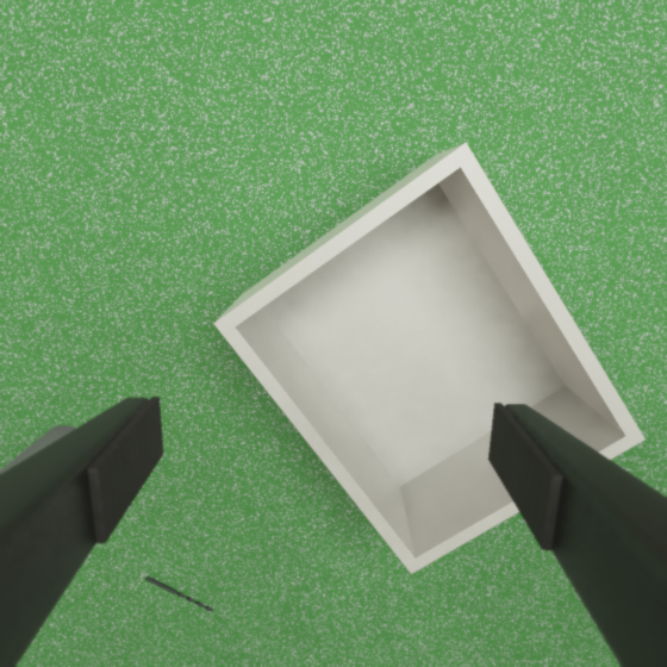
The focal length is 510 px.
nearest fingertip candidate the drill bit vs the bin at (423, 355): bin
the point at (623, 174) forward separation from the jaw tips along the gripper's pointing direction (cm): 22.4
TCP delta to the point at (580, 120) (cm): 15.5 to the right, 9.9 up, 22.4 forward
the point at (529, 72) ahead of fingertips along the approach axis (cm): 22.5
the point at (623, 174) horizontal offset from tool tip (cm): 18.5 to the right
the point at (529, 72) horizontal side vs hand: right
